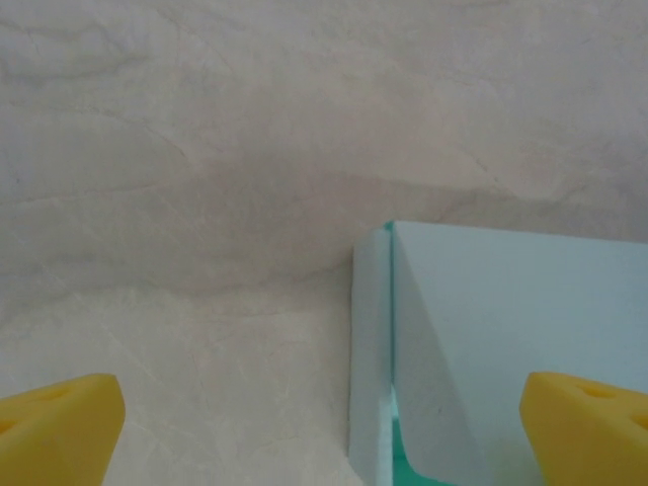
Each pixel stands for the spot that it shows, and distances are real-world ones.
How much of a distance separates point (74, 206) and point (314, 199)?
0.112m

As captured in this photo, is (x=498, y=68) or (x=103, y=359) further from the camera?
(x=498, y=68)

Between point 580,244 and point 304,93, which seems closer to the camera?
point 580,244

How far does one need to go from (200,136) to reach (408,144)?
11.1 cm

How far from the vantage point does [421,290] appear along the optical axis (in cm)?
14.2

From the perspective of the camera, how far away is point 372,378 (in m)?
0.163

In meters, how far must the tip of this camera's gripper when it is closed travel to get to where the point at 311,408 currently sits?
0.098

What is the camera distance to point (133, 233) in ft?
0.599

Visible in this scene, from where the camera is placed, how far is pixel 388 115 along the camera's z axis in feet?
0.724

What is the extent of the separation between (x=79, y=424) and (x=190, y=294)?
0.345 feet

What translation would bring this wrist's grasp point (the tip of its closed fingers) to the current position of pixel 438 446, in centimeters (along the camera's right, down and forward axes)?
(3.7, 2.8, 3.1)

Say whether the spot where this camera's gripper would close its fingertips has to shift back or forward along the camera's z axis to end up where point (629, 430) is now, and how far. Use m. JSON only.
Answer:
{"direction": "back", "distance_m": 0.029}

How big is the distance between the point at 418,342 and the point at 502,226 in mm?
114

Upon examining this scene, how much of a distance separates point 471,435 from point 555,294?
0.070 m

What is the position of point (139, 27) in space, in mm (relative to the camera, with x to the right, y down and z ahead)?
(-93, -112, 203)

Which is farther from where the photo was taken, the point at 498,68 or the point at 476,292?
the point at 498,68

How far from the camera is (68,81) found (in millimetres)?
191

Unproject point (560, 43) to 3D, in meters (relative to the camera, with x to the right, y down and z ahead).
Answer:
(0.158, -0.131, 0.256)

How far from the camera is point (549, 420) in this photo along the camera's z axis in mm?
83

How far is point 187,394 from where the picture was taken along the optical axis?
0.173 meters

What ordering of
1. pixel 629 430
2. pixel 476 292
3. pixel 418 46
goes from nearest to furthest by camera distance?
pixel 629 430 → pixel 476 292 → pixel 418 46

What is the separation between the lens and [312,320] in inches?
7.49

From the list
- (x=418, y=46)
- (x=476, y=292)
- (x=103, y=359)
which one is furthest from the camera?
(x=418, y=46)

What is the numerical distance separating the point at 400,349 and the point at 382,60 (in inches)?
6.49

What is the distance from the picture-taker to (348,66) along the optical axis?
22.2 cm

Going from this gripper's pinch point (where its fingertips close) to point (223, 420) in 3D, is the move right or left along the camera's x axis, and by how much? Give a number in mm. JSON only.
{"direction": "left", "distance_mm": 43}

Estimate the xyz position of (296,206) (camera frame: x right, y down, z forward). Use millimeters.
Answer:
(-11, -19, 200)
